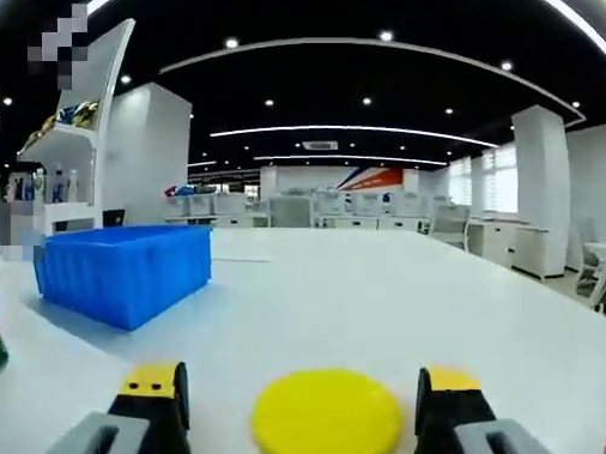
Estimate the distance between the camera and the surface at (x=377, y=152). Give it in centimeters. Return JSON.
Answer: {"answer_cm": 547}
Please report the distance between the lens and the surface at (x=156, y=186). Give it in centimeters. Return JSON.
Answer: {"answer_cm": 280}
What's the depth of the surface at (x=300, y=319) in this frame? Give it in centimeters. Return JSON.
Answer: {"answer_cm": 21}
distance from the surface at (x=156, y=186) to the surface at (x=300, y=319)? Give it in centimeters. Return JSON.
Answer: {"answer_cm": 325}
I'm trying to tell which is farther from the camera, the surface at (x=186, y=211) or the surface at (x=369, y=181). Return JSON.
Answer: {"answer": "surface at (x=369, y=181)"}
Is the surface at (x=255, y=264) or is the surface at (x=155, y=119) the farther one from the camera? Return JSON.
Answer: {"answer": "surface at (x=155, y=119)"}
